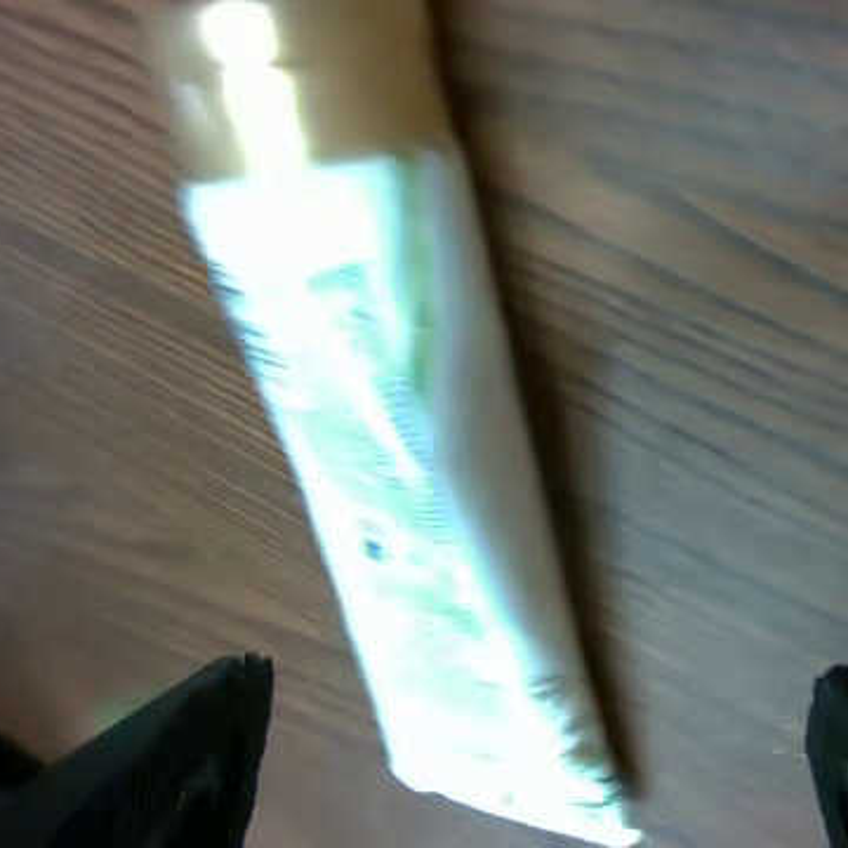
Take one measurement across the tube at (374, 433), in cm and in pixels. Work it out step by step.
Actual size ≈ 4.9 cm
Opposite edges: (288, 456), (516, 397)
Size in pixels = √((516 - 288)² + (456 - 397)²) = 236 px
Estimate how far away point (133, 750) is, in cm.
6.8
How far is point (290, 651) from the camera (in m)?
0.253
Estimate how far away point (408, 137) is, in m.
0.131
